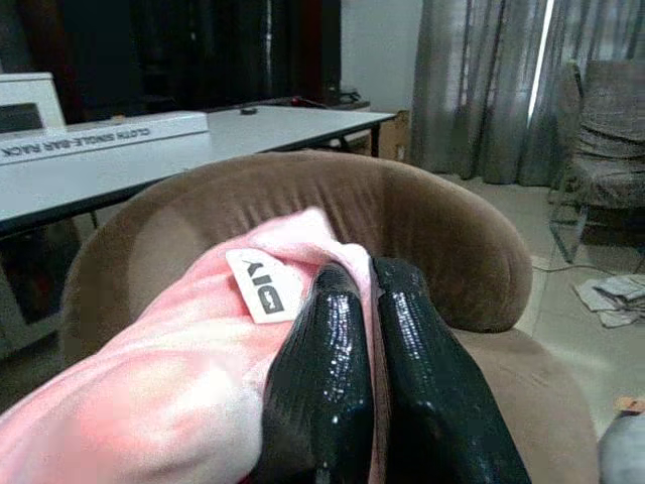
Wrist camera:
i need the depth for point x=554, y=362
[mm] Depth: 764 millimeters.
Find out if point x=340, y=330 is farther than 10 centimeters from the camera no
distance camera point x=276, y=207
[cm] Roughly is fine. The depth is 82 centimeters.
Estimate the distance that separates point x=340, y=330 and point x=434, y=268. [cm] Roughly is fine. The distance is about 83 centimeters.
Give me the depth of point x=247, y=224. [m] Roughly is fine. Estimated at 0.78 meters.
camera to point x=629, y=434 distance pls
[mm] Roughly 611 millimeters.
